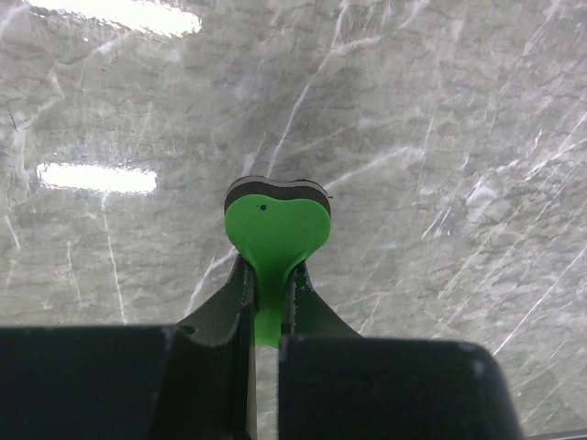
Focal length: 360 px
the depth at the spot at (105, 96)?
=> 17.7 centimetres
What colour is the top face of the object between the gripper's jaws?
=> Green
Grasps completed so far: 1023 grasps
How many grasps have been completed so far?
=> 1023 grasps
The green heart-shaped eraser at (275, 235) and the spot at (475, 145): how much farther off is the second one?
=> 12.0 centimetres
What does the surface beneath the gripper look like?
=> Glossy grey marble pattern with pale veins
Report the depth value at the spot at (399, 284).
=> 27.5 centimetres
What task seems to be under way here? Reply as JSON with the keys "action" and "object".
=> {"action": "gripping or placing", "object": "green item with a rounded, two-lobed end and a dark edge"}
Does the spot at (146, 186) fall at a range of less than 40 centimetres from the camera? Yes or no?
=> Yes
